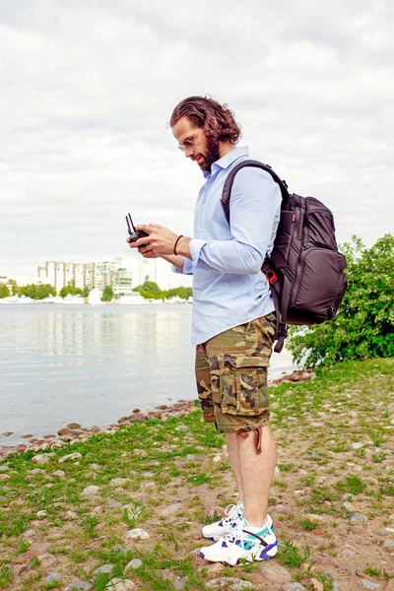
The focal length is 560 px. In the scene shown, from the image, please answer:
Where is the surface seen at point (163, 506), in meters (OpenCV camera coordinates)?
(-0.28, 1.75, 4.68)

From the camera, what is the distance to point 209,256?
10.8 feet

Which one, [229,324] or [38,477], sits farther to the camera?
[38,477]

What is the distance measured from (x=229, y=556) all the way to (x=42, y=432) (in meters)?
7.64

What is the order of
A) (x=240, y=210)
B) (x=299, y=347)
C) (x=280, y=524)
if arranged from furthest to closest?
(x=299, y=347), (x=280, y=524), (x=240, y=210)

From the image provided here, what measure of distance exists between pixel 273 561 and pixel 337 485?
1.58 m

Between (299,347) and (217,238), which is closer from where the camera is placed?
(217,238)

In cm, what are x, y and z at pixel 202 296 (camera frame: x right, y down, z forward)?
(3, 1, 357)

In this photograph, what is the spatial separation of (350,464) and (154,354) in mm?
19855

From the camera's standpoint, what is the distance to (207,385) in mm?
3744

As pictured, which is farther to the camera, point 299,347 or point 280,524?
point 299,347

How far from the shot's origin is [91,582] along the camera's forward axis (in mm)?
3391

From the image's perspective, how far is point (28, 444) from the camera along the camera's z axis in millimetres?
9289

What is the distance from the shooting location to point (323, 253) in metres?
3.47

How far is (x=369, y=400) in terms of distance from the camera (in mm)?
8953

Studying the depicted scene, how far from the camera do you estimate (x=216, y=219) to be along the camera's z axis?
352 centimetres

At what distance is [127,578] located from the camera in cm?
339

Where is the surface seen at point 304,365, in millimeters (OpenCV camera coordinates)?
(2841, 1855, 14844)

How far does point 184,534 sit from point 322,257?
2.21 meters

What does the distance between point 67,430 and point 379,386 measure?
565 centimetres

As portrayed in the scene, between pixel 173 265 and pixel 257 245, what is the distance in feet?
3.53

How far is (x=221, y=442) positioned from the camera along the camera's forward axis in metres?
6.80

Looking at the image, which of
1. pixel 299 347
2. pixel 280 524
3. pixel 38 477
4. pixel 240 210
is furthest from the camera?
pixel 299 347
